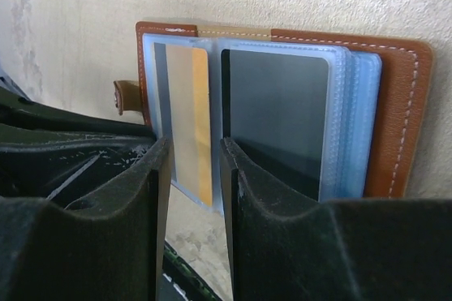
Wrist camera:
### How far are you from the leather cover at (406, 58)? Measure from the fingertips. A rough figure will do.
4 inches.

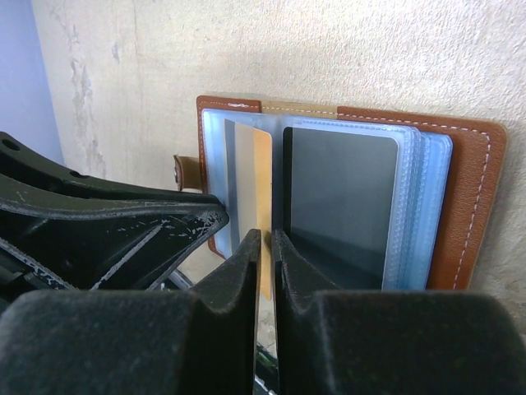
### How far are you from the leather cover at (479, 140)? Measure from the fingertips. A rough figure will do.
4 inches.

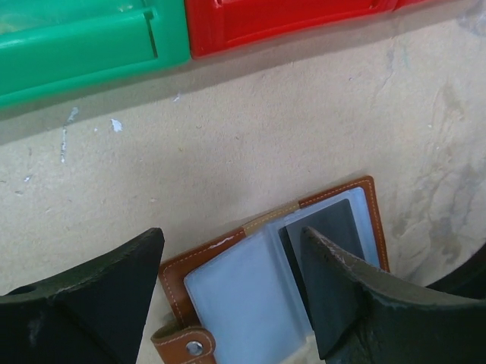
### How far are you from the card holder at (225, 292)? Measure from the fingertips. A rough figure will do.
2 inches.

